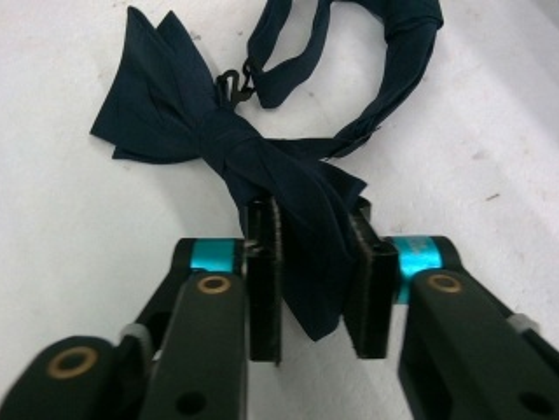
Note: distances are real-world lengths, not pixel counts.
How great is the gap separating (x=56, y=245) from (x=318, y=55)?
11.7 cm

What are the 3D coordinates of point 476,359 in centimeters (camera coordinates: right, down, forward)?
(2.6, 2.0, 5.2)

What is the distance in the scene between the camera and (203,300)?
61 millimetres

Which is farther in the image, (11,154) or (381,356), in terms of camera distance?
(11,154)

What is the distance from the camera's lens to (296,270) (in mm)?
91

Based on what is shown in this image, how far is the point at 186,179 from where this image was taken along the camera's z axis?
13.2cm

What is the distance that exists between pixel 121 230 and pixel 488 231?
119 mm

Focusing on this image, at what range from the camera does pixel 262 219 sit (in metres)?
0.09

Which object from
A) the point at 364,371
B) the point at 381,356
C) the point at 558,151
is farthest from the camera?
the point at 558,151

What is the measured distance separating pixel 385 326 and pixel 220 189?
7.3cm

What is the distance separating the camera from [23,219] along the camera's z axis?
13.0 cm

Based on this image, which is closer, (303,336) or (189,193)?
(303,336)

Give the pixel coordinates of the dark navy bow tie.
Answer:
(245, 142)

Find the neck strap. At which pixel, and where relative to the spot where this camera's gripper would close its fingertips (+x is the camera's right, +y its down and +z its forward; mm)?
(406, 72), offset (38, -52, 16)

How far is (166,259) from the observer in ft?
0.40

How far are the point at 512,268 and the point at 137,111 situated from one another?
0.13 m

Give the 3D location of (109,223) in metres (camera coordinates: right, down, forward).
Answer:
(-0.058, 0.004, 0.128)

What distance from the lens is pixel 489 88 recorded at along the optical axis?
0.14m

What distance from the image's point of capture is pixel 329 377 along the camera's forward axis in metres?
0.11
